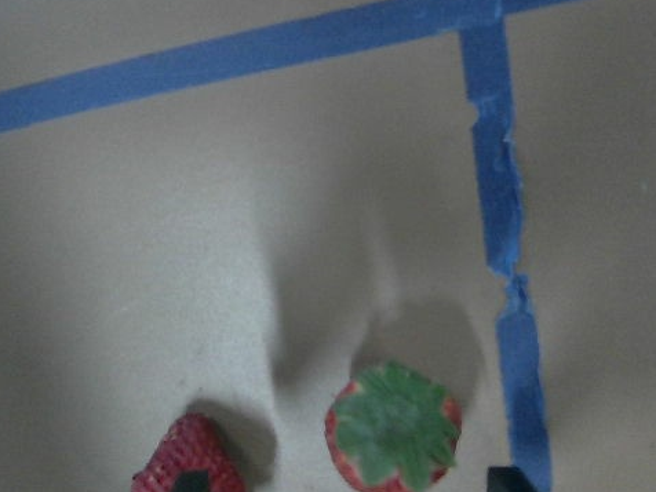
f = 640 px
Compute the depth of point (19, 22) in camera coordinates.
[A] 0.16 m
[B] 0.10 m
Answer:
[A]
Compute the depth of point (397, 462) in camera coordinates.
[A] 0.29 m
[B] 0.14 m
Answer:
[B]
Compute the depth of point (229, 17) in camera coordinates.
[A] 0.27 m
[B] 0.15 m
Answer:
[B]
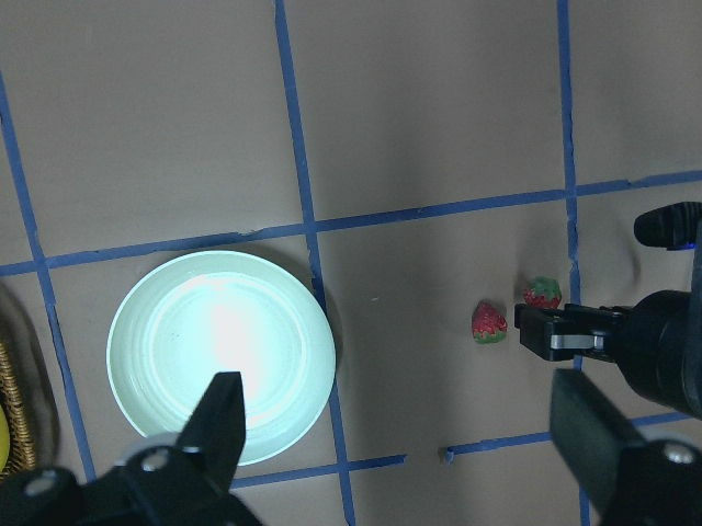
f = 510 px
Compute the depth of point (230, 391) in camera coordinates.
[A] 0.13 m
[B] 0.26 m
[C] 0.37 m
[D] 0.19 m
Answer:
[A]
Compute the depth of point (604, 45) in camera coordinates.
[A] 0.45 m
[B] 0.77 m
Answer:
[A]
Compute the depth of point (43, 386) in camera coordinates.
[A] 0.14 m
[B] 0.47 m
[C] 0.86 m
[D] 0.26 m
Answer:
[B]
